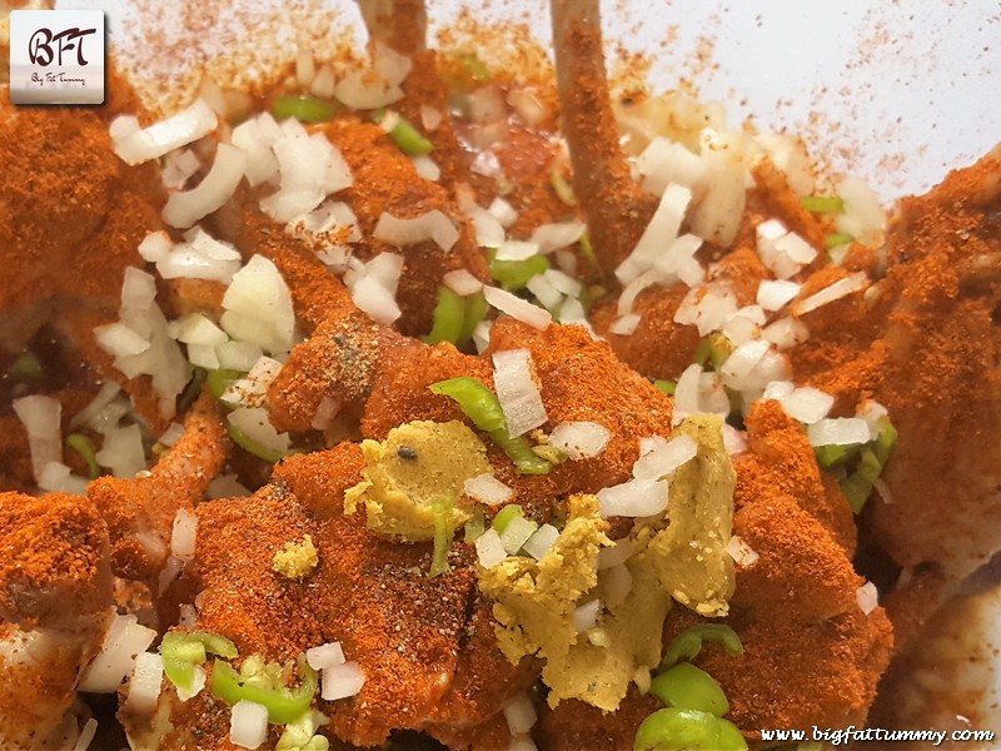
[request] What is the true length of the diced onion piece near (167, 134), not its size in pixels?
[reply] 1.9 cm
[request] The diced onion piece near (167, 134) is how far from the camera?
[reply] 24.9 cm
